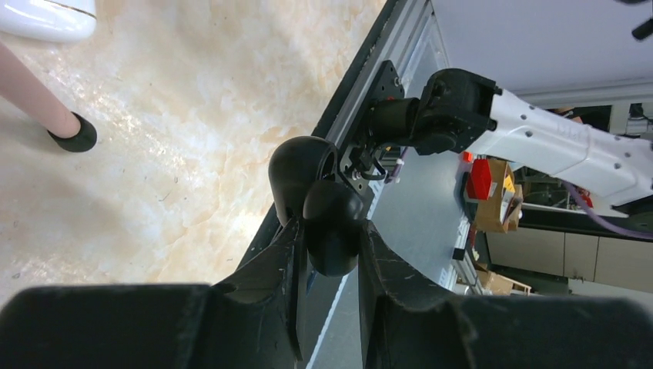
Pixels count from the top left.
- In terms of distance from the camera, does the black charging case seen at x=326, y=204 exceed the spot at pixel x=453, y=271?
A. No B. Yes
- A
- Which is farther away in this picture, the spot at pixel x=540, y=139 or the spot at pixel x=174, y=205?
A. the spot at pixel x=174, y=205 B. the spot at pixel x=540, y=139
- B
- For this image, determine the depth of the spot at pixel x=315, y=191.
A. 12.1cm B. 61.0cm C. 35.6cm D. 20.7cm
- A
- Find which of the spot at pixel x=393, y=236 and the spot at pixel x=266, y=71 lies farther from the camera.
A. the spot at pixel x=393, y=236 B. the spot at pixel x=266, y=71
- A
